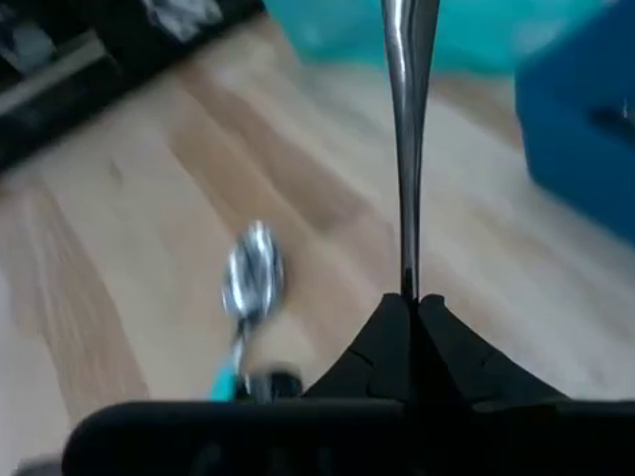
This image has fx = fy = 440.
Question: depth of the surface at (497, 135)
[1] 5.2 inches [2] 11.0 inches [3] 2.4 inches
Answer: 2

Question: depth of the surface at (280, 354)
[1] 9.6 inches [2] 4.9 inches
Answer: 1

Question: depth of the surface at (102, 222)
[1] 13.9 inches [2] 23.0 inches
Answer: 1

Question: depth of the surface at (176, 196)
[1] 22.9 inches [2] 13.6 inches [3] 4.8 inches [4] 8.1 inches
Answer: 2

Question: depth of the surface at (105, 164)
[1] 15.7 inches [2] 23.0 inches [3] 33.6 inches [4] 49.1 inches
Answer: 1

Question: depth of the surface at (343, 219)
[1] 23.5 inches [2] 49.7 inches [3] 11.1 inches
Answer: 3

